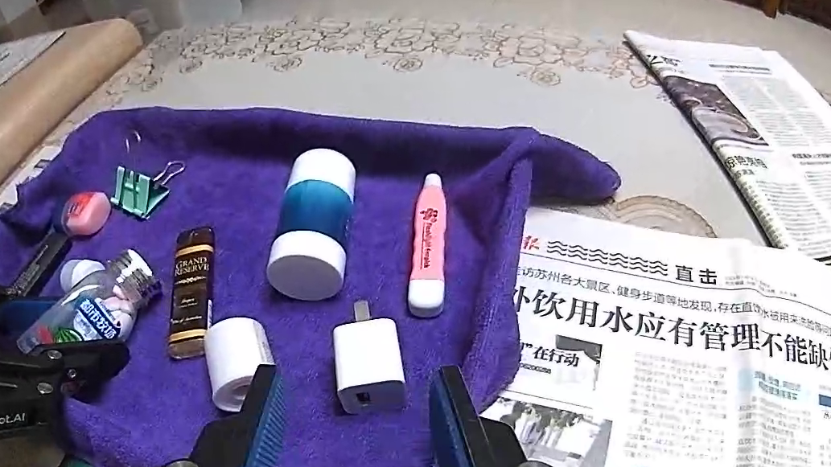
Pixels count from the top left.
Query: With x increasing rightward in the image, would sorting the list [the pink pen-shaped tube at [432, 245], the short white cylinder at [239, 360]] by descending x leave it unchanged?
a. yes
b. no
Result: a.
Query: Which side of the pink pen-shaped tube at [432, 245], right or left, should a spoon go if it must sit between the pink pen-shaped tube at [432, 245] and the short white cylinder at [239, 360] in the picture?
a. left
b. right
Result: a.
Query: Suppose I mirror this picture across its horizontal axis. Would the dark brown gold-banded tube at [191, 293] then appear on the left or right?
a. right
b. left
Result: b.
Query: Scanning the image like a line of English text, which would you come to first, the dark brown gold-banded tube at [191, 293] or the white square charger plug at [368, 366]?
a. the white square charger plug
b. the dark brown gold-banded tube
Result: b.
